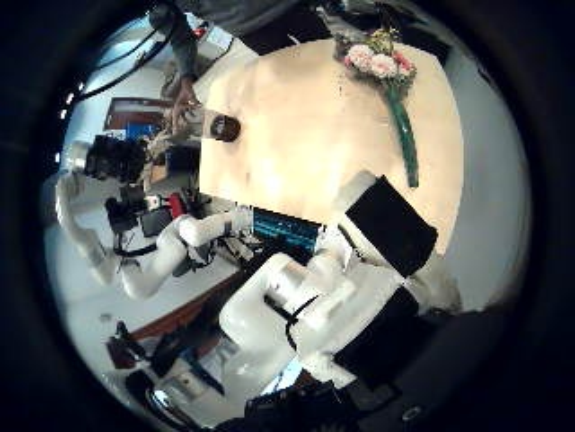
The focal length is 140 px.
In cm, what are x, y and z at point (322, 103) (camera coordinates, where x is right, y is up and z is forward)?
(12.6, 35.5, 35.5)

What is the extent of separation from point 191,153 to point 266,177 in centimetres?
214.3

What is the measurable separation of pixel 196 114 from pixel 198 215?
2164 mm

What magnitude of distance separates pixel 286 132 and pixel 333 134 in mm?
166

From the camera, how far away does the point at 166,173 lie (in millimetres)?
1065

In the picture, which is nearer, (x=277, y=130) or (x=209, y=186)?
(x=277, y=130)

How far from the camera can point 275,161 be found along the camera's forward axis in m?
0.484

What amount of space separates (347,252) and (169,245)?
626mm

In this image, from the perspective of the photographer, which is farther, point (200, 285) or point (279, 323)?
point (200, 285)

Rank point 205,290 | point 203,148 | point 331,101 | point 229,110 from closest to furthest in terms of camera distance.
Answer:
point 331,101 → point 229,110 → point 203,148 → point 205,290

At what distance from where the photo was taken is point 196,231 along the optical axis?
1.396 feet

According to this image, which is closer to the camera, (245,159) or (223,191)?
(245,159)

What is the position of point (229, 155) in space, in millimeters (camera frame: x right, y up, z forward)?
(-265, 277, 600)

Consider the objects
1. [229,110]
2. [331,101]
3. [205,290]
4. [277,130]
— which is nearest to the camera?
[331,101]

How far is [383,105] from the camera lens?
10.49 inches

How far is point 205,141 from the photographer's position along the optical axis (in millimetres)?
683

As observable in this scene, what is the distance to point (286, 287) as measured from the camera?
21.9 cm

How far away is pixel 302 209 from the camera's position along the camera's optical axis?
18.43 inches

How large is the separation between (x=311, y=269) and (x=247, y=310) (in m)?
0.167

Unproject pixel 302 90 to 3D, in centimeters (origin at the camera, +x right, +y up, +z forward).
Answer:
(6.7, 43.1, 37.2)

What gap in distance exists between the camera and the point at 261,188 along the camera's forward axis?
54.0 centimetres

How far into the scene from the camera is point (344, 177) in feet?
1.247

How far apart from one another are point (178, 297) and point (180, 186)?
2179mm
